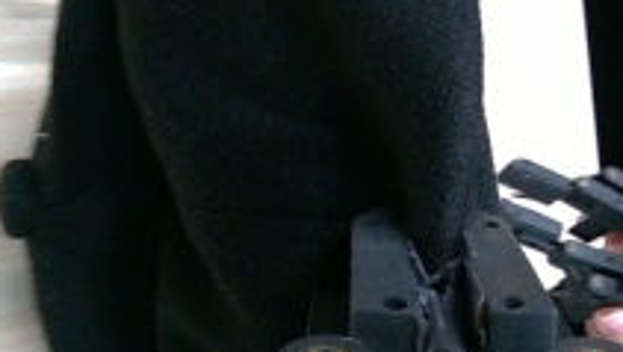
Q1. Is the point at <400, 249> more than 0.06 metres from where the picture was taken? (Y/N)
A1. Y

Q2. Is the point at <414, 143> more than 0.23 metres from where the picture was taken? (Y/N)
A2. N

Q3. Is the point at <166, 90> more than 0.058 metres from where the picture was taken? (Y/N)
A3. Y

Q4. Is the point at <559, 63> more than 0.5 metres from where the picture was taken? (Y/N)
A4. Y

